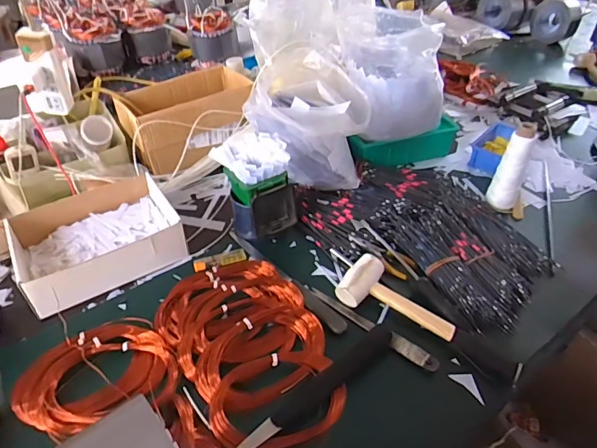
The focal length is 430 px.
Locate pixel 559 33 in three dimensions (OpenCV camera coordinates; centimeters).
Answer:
(109.9, -80.1, 178.7)

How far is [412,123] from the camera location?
0.916 meters

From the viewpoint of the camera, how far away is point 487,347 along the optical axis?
23.53 inches

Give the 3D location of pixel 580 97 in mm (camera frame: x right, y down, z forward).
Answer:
(844, -379, 1278)

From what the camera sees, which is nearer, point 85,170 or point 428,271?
point 428,271

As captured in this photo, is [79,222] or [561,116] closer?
[79,222]

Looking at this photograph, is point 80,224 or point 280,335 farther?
point 80,224

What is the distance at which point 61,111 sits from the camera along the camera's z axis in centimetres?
88.5

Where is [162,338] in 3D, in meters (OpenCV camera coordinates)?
(-0.189, 0.158, 0.602)

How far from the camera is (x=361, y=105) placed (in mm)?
807

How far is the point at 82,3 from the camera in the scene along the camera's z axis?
4.679ft

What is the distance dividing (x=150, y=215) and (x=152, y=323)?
230 mm

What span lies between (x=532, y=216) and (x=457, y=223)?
0.643ft

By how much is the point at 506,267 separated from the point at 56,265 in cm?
71.4

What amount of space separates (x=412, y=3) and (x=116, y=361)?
6.394ft

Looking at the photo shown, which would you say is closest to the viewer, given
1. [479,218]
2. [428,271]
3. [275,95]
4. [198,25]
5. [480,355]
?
[480,355]

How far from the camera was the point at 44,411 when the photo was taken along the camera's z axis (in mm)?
521

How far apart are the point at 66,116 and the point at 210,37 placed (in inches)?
22.43

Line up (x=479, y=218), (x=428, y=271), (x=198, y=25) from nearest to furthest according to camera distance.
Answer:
(x=428, y=271), (x=479, y=218), (x=198, y=25)

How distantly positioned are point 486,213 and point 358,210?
236 mm

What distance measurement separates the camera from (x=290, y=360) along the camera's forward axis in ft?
1.902

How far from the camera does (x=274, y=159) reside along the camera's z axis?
70.2 centimetres

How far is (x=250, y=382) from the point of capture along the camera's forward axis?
0.561 m
